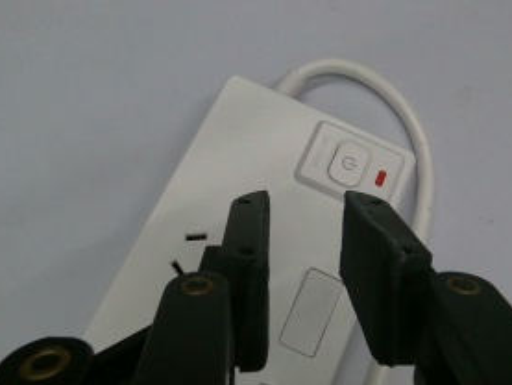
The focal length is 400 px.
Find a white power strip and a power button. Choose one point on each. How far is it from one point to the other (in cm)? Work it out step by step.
White power strip: pixel (274, 147), depth ≈ 15.9 cm
Power button: pixel (352, 158), depth ≈ 15.7 cm
Difference in the image plane ≈ 3.1 cm
Depth difference = 15.9 − 15.7 = 0.2 cm
Distance = √(difference in the image plane² + depth difference²) = √(3.1² + 0.2²) = 3.1 cm
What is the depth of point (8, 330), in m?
0.160
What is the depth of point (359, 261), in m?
0.098
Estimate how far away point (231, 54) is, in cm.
19.7
